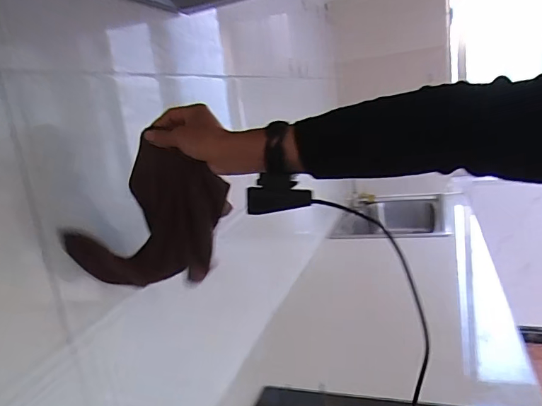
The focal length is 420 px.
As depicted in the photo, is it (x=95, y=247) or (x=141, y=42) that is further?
(x=141, y=42)

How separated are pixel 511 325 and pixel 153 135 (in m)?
2.00

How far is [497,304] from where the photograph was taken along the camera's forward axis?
1926mm

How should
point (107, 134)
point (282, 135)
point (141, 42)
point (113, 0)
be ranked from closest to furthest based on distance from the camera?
point (282, 135), point (113, 0), point (107, 134), point (141, 42)

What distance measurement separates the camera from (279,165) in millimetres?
438

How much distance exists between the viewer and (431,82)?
82.15 inches

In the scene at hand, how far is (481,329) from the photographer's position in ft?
6.57

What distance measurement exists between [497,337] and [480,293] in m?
0.23

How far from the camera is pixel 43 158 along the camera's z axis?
0.46 m

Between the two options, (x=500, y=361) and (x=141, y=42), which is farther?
(x=500, y=361)

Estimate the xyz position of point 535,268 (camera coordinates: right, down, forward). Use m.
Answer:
(1.164, 0.288, 1.847)

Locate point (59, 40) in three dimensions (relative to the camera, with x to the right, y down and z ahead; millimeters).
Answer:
(-266, -204, 529)

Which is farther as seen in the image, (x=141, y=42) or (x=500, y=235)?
(x=500, y=235)

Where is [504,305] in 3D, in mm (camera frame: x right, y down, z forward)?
(1063, 469, 1917)

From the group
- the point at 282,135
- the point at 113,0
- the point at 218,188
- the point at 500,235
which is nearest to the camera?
the point at 282,135

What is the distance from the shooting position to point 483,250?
184.9cm

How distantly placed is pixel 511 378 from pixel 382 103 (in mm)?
2047

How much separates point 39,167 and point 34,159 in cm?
1.1

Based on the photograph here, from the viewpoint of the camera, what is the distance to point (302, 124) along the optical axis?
440 mm

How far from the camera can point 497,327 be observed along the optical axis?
1950 millimetres

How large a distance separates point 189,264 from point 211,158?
153 mm

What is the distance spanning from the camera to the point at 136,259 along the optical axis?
0.53 meters

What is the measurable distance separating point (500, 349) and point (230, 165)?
2.00 meters
